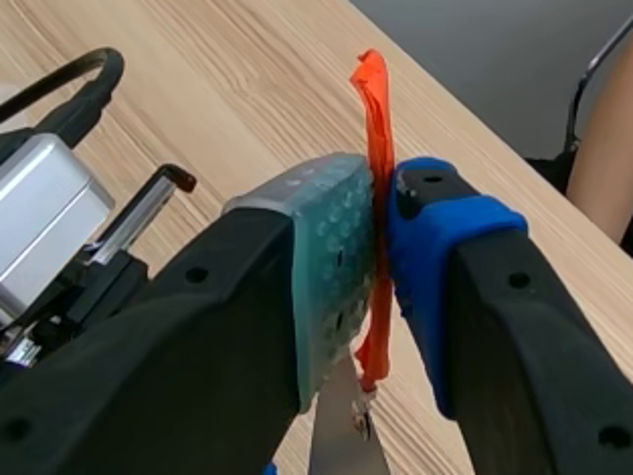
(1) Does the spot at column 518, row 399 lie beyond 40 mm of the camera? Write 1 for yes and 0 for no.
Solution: 1
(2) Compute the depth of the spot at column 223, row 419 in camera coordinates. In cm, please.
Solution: approximately 9.3 cm
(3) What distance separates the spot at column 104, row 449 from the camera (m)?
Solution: approximately 0.072 m
